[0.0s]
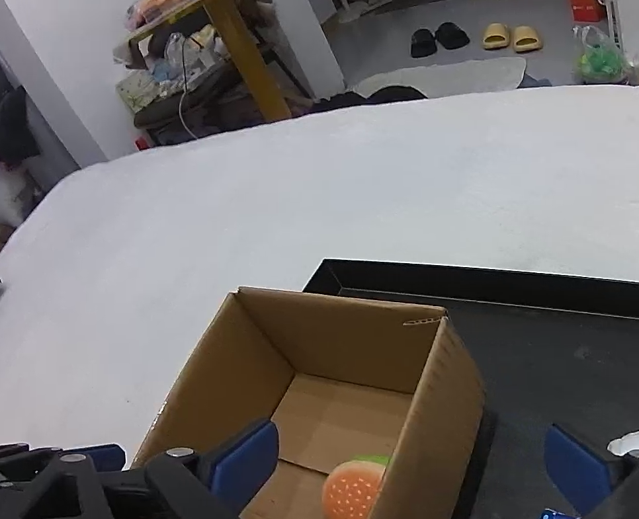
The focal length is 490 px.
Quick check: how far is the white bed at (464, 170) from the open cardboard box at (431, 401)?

33.6 cm

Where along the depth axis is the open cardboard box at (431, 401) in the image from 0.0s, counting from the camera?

21.4 cm

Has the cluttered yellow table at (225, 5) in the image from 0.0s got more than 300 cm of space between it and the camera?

no

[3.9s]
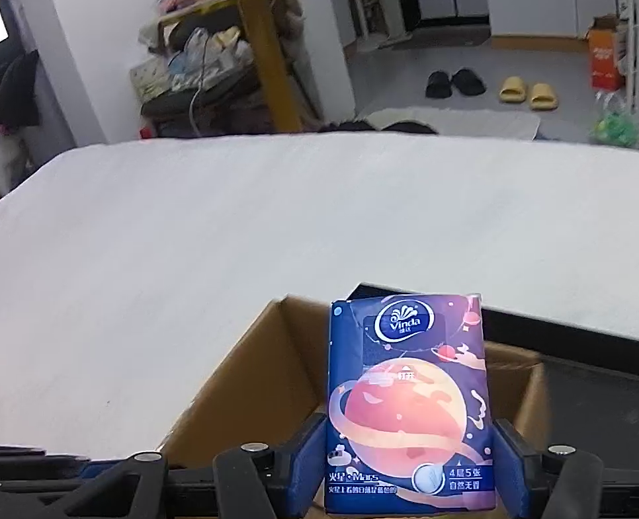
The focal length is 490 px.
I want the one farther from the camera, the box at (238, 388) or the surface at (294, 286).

the surface at (294, 286)

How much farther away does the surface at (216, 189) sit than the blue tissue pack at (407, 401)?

57.5 cm

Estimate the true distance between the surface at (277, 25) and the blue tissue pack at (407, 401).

160.3 cm

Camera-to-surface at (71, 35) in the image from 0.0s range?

144.7 cm

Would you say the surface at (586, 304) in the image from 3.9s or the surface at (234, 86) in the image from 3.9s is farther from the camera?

the surface at (234, 86) in the image from 3.9s

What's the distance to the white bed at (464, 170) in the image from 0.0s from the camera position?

49.3 cm

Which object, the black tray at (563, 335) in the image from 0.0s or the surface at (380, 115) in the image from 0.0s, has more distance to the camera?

the surface at (380, 115) in the image from 0.0s

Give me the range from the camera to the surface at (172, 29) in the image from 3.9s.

159.4 cm

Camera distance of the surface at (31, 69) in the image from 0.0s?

144.8 cm

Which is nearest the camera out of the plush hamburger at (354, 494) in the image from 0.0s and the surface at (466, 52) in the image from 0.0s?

the plush hamburger at (354, 494) in the image from 0.0s

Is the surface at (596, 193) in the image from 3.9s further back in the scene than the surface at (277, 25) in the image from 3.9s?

no

